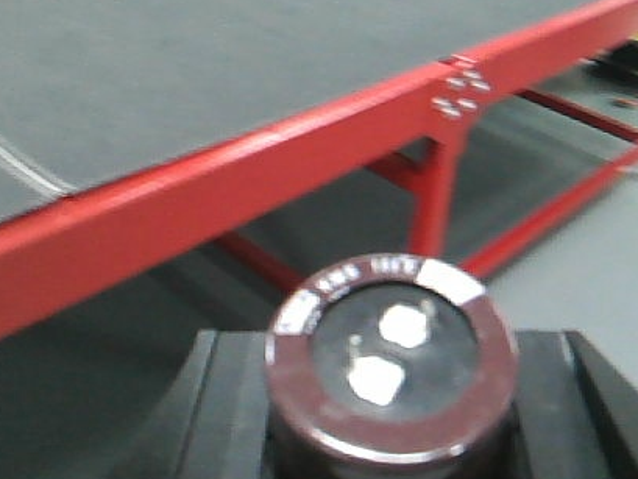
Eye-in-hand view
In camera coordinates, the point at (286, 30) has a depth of 101.3 cm.
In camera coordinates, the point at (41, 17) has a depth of 99.6 cm.
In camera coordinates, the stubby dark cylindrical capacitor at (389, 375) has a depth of 9.9 cm.
